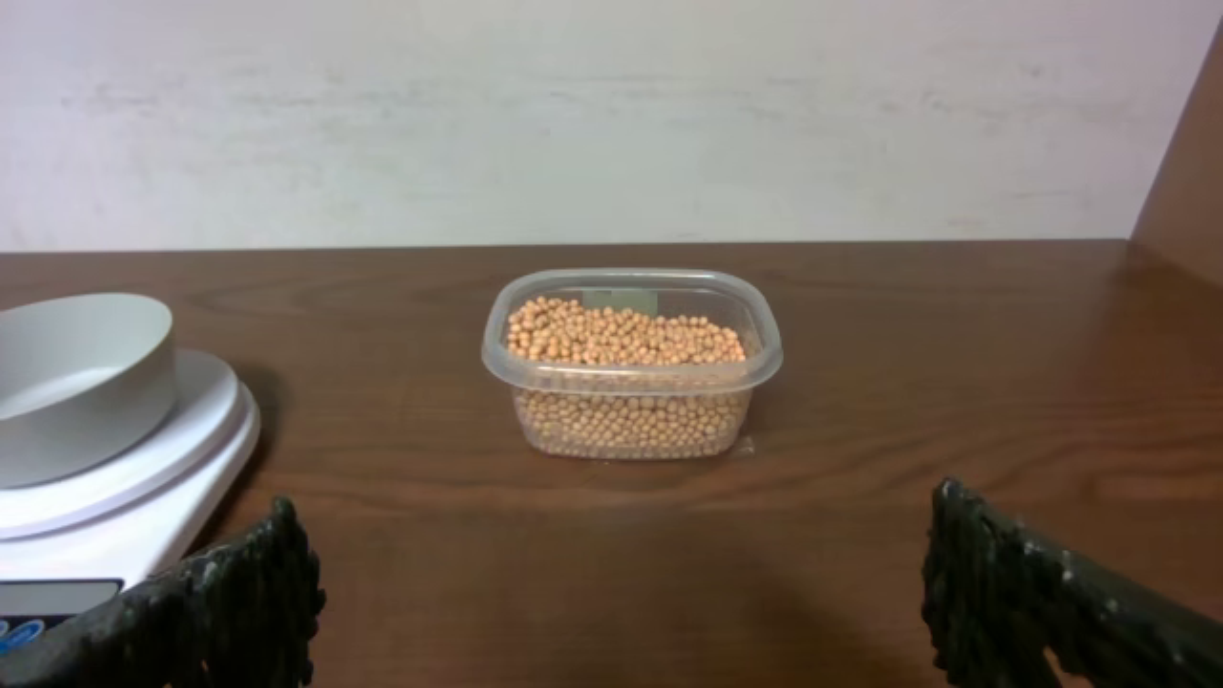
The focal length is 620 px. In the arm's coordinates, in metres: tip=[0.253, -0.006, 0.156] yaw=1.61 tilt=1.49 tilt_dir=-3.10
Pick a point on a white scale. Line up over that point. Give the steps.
White scale: at (100, 526)
Going straight down, the gripper lands: below the image
Gap right in the image ≈ -0.236 m
Gap up in the image ≈ 0.138 m
Image right, in the arm's axes = (cos(yaw), sin(yaw)) = (cos(1.61), sin(1.61)) = (-0.039, 0.999)
Image up, in the arm's axes = (-sin(yaw), cos(yaw)) = (-0.999, -0.039)
Move = gap right × image right + gap up × image up = -0.236 × (-0.039, 0.999) + 0.138 × (-0.999, -0.039) = (-0.129, -0.241) m
New position = tip + move = (0.253, -0.006) + (-0.129, -0.241) = (0.124, -0.247) m
Length of the move = √((-0.129)² + (-0.241)²) = 0.273 m
Lined up before moving (within 0.02 m)? 0.273 ≥ 0.02, so no
